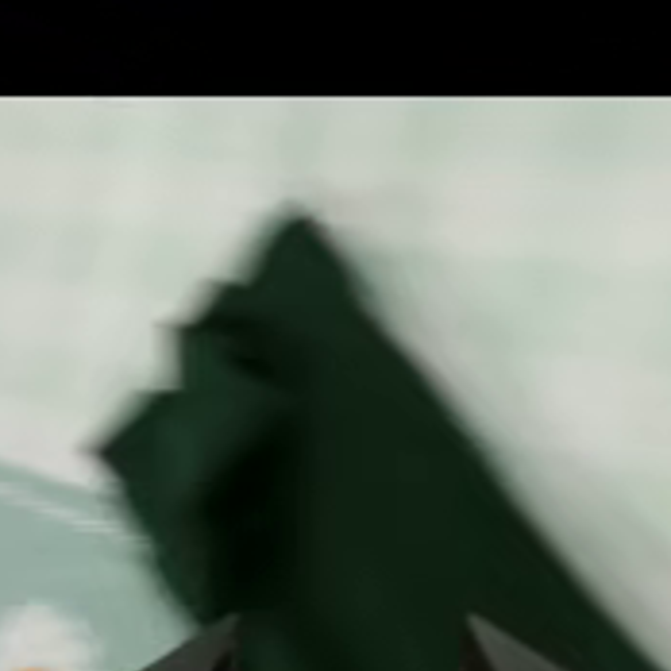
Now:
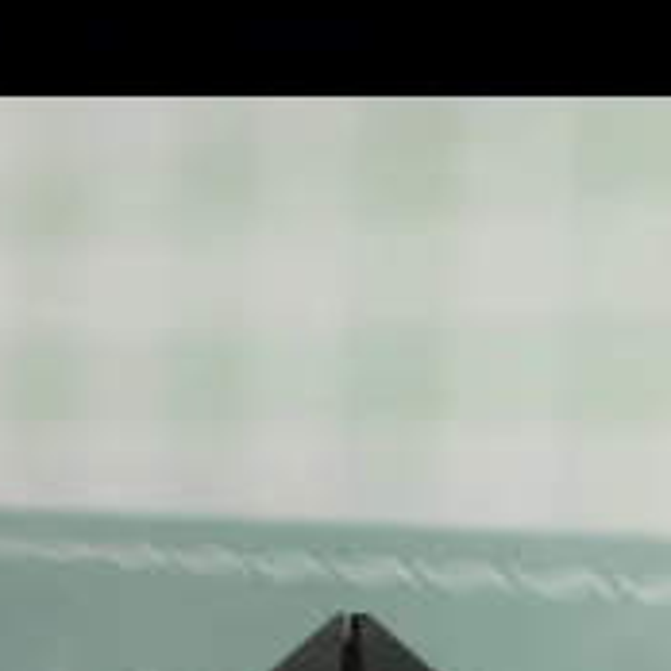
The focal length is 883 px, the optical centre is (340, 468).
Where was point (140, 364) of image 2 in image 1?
[606, 512]
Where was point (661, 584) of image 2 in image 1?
out of view
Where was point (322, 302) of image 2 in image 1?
out of view
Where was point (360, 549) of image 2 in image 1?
out of view
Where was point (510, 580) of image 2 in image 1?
out of view
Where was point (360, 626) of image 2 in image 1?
on the gripper
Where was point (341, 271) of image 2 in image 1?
out of view
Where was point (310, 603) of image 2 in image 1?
out of view
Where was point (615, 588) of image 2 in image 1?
out of view
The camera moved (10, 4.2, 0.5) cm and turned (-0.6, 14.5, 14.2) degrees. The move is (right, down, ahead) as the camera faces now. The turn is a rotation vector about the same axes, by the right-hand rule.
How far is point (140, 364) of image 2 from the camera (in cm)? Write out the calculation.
Same point in image 1: (606, 512)
Lens distortion: small
Without the rotation = (606, 512) rotated by (0.6, -14.5, -14.2) degrees = (378, 464)
Parallax in x = 378 − 140 = 238 px
Pixels from centre = 378 − 340 = 38 px
Depth = (focal length × move right − pixels from centre × move ahead) / parallax = (883 × 10 − 38 × 0.5) / 238 = (8830 − 19) / 238 = 8811 / 238 = 37.0 cm
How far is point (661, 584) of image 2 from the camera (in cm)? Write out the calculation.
Same point in image 1: out of view, so can't triangulate
Depth by eye ≈ 30.5 cm
